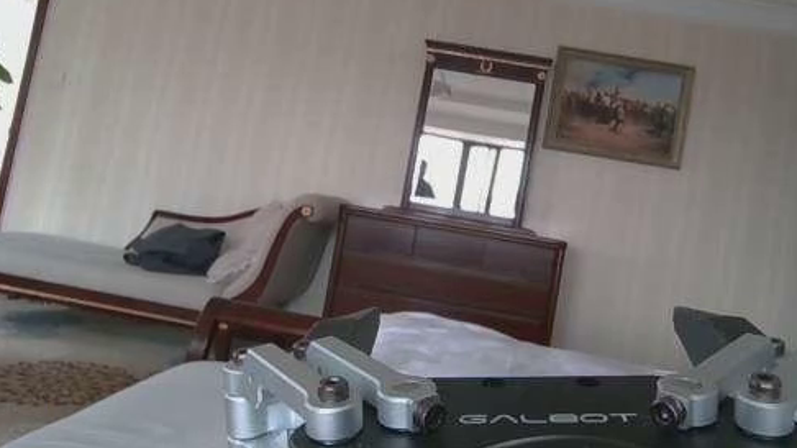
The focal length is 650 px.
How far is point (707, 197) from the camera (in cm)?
372.5
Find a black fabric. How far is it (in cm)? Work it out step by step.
Position in the image: (171, 250)
Edge pixels: (131, 244), (219, 252)
Size in the image = √((219 − 131)² + (252 − 244)²) = 88 px
Actual size ≈ 43.4 cm
Depth = focal length × actual size ÷ size in the image = 650 × 43.4 ÷ 88 = 320.6 cm
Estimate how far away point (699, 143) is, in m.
3.75
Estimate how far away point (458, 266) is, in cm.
324.9
